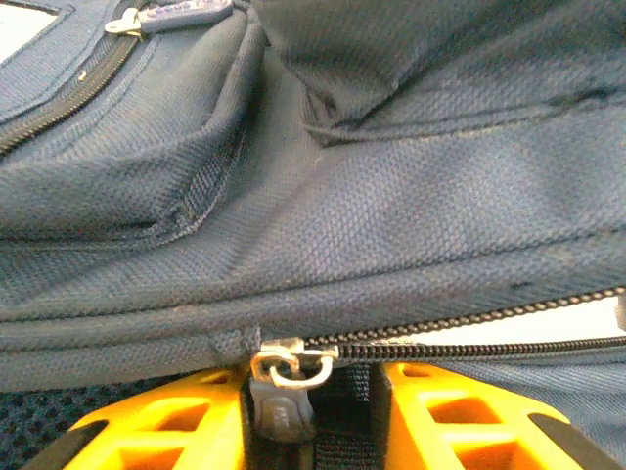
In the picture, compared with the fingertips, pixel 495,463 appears lower.
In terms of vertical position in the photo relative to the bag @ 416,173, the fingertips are further down.
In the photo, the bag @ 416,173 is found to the right of the gripper.
